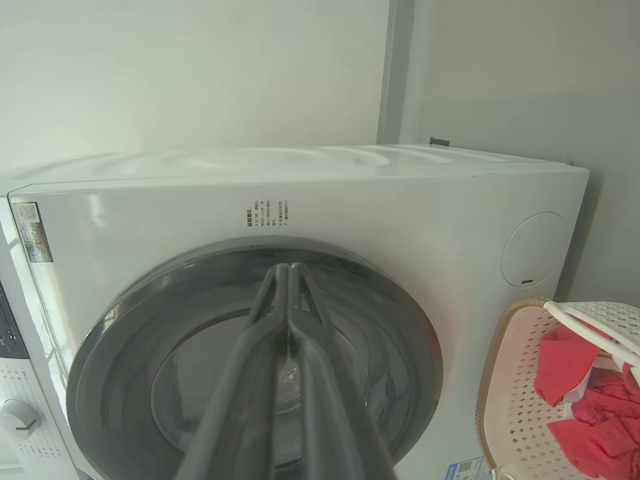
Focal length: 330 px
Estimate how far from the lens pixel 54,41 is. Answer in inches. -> 28.6 inches from the camera.
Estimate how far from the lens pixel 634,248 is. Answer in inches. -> 16.0 inches from the camera.
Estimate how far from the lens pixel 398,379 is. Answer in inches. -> 17.2 inches from the camera.
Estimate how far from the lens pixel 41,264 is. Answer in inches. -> 12.8 inches from the camera.
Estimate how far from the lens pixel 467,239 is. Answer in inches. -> 16.8 inches from the camera.
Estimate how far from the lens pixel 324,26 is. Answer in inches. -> 33.6 inches from the camera.
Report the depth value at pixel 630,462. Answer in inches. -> Pixel 630,462 sits about 13.4 inches away.
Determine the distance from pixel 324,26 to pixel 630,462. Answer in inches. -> The distance is about 38.9 inches.
